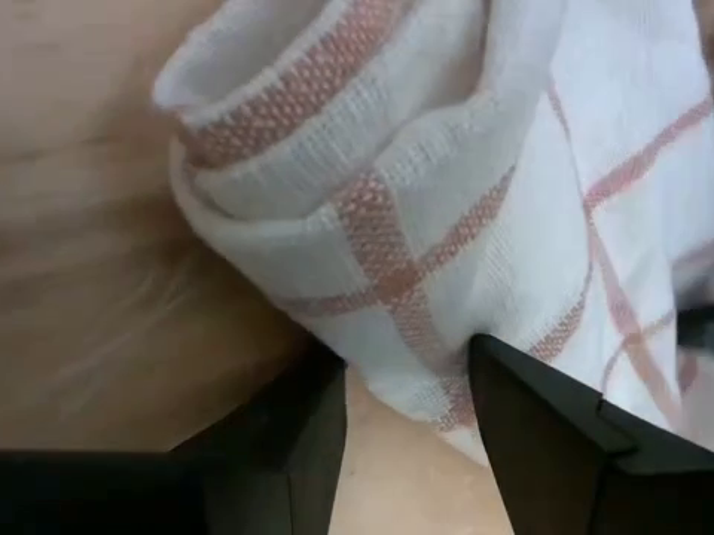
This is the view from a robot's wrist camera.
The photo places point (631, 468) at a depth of 2 inches.
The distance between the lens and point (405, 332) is 3 inches.
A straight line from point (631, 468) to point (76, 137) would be 3 inches long.
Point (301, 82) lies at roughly 3 inches from the camera.
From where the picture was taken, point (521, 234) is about 4 inches away.
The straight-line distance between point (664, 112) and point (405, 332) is 5 inches.
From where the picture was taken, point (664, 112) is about 6 inches away.
